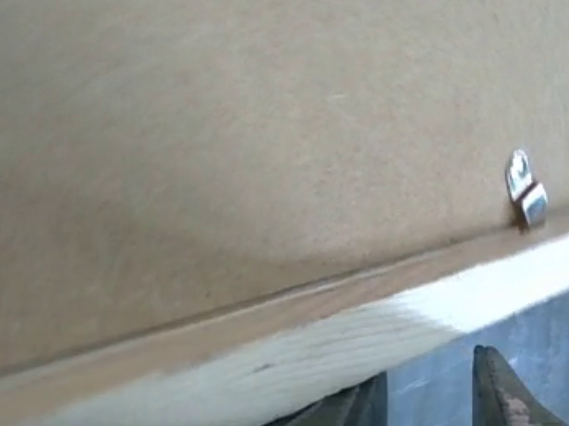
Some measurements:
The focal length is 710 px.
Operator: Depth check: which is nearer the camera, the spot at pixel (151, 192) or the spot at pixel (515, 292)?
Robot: the spot at pixel (151, 192)
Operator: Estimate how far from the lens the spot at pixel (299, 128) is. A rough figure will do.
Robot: 12 cm
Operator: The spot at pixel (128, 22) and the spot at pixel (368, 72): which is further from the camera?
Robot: the spot at pixel (368, 72)
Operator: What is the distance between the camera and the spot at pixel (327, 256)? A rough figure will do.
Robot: 13 cm
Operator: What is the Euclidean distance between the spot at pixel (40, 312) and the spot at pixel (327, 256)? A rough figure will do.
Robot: 5 cm
